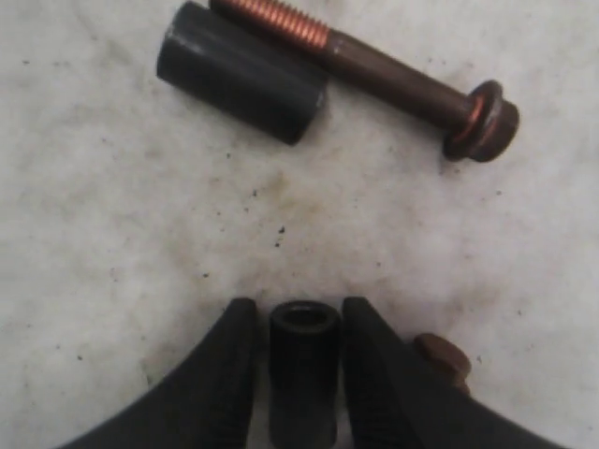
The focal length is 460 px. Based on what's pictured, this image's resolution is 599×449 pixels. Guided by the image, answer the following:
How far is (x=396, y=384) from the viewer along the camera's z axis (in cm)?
7.8

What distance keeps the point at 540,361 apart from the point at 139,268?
0.116 meters

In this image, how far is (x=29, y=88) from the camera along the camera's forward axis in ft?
0.343

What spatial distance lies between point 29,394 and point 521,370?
13.4 centimetres

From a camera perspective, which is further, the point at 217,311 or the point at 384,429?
the point at 217,311

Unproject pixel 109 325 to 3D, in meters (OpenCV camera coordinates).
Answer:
(-0.048, 0.031, 0.117)

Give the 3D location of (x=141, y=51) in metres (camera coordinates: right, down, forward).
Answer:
(-0.036, -0.035, 0.106)

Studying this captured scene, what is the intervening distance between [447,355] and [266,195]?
0.062m

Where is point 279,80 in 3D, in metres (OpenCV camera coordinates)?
(-0.005, -0.026, 0.097)

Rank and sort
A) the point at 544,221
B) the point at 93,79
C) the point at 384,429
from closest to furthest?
1. the point at 384,429
2. the point at 93,79
3. the point at 544,221

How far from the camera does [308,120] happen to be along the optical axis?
99 mm

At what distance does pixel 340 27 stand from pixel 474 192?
5.5 centimetres

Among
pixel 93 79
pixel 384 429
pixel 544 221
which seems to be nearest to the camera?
pixel 384 429

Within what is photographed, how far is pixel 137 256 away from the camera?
0.115 metres

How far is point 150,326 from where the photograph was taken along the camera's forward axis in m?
0.119

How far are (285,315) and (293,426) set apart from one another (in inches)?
1.03

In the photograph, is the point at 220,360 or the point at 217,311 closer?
the point at 220,360

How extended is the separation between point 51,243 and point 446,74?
0.105 meters

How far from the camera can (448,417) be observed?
6.8 centimetres

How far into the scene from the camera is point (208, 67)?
9.4cm

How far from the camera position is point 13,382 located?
11.7cm

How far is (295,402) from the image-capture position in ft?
0.362

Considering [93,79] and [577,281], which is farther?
[577,281]
